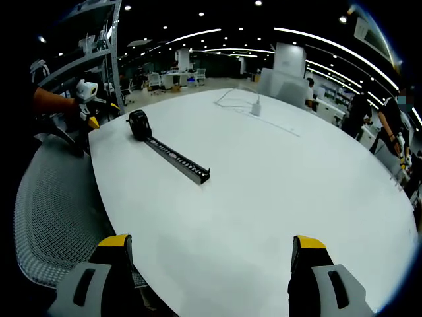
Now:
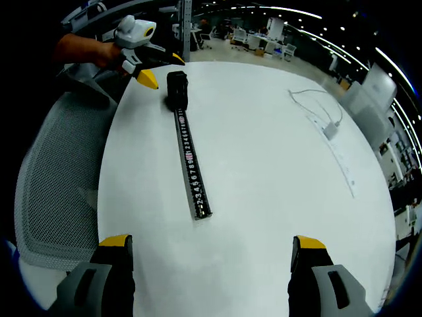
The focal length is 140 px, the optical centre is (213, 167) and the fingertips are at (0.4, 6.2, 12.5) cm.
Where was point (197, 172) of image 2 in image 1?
[184, 159]
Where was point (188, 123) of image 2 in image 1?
[159, 141]
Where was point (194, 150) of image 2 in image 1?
[174, 150]
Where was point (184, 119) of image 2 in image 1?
[155, 140]
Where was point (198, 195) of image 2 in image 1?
[193, 169]
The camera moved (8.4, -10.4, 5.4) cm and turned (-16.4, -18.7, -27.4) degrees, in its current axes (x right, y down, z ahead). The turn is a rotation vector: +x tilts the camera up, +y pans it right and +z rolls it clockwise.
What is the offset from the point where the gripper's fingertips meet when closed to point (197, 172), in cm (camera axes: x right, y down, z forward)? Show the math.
In image 1: (184, 159)
Lens distortion: small
With the camera's turn undone = (184, 159) rotated by (16.4, 18.7, 27.4) degrees = (246, 116)
Shift in y = 116 - 172 = -56 px
Pixels from centre = 116 - 167 = -51 px
Depth = (focal length * move down - pixels from centre * move ahead) / shift = (140 * (-10.4) - (-51) * 5.4) / (-56) = (-1456 - (-275.4)) / (-56) = -1180.6 / (-56) = 21.1 cm
Right of the camera = (x - centre x) * depth / focal length = (197 - 213) * 21.1 / 140 = -2.4 cm
Down from the camera = (y - centre y) * depth / focal length = (172 - 167) * 21.1 / 140 = 0.8 cm
Offset = (right, down, depth) - fingertips = (-2.4, 0.8, 21.1) - (0.4, 6.2, 12.5) = (-2.8, -5.4, 8.6) cm
Between the fingers? no
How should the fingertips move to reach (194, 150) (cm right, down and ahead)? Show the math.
In image 1: (174, 150)
Lens distortion: small
With the camera's turn undone = (174, 150) rotated by (16.4, 18.7, 27.4) degrees = (241, 102)
Shift in y = 102 - 150 = -48 px
Pixels from centre = 102 - 167 = -65 px
Depth = (focal length * move down - pixels from centre * move ahead) / shift = (140 * (-10.4) - (-65) * 5.4) / (-48) = (-1456 - (-351)) / (-48) = -1105 / (-48) = 23.0 cm
Right of the camera = (x - centre x) * depth / focal length = (194 - 213) * 23.0 / 140 = -3.1 cm
Down from the camera = (y - centre y) * depth / focal length = (150 - 167) * 23.0 / 140 = -2.8 cm
Offset = (right, down, depth) - fingertips = (-3.1, -2.8, 23.0) - (0.4, 6.2, 12.5) = (-3.5, -9.0, 10.5) cm
Between the fingers? no
